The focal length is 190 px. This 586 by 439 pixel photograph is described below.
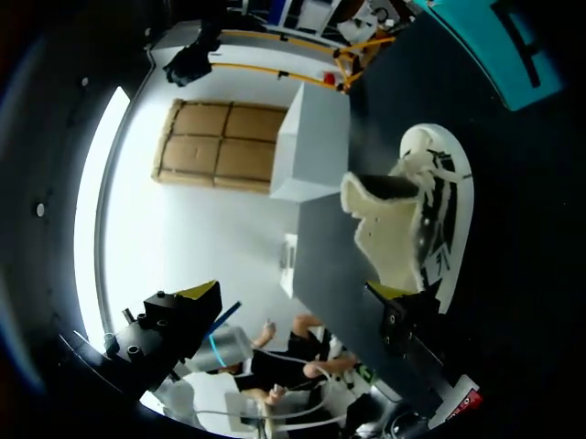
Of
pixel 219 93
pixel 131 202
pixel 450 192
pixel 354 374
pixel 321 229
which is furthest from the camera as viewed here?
pixel 219 93

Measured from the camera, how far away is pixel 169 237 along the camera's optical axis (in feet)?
4.697

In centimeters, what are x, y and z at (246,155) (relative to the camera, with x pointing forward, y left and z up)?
(150.7, 37.8, 50.0)

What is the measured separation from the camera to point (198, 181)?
4.710ft

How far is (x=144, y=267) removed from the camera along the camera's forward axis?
1.339 metres

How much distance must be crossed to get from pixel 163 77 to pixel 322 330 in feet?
10.708

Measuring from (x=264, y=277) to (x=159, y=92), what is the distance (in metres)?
2.239

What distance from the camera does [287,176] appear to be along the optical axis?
0.744 metres

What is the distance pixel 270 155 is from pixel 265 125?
0.285 m

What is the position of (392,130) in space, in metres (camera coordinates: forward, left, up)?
(0.299, -0.183, 0.160)

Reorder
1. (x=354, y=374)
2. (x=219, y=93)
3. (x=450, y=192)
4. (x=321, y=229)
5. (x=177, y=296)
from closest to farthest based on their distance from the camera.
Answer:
1. (x=177, y=296)
2. (x=450, y=192)
3. (x=321, y=229)
4. (x=354, y=374)
5. (x=219, y=93)

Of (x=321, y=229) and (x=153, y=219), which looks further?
(x=153, y=219)

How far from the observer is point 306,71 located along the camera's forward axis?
1787 millimetres

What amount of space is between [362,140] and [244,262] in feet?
4.689

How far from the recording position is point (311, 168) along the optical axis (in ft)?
1.432

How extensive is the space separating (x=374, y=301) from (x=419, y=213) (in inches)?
3.72

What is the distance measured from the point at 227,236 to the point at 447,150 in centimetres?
159.9

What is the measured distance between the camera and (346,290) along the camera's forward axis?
394mm

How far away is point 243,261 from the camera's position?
5.201 feet

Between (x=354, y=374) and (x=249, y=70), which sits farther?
(x=249, y=70)

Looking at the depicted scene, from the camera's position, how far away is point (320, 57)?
158.7cm

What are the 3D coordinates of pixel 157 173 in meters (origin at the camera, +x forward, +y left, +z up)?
(1.345, 1.169, 0.377)
